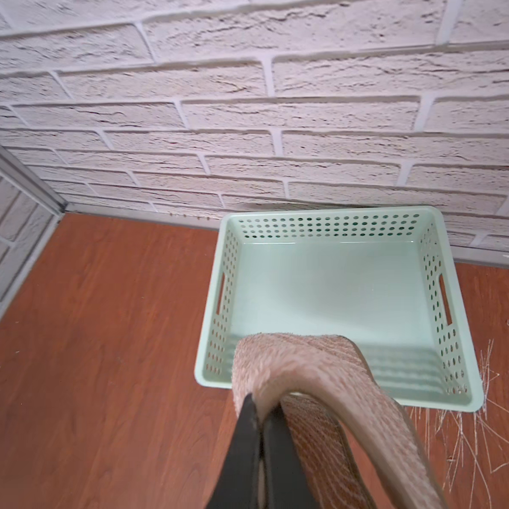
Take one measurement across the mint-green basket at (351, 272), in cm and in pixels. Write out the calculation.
Physical size ≈ 34.6 cm
Edge pixels: (209, 285), (464, 310)
Size in pixels = sqrt((464 - 209)^2 + (310 - 285)^2) = 256 px
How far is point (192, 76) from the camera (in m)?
0.35
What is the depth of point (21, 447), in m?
0.48
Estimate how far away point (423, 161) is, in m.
0.37
